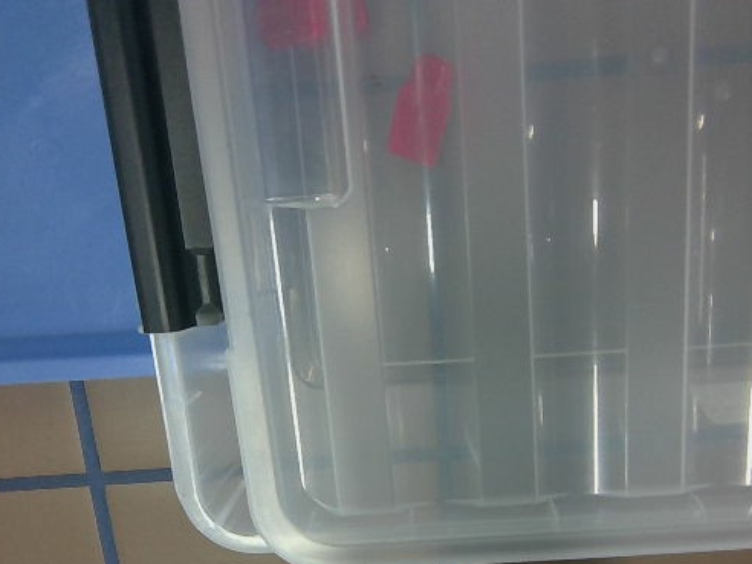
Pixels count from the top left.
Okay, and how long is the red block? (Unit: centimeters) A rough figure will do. 4 cm
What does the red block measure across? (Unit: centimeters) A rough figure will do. 2 cm
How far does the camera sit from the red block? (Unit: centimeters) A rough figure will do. 27 cm
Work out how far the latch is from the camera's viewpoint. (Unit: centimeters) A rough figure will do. 26 cm
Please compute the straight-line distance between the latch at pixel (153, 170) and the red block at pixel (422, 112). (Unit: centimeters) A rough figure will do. 10 cm
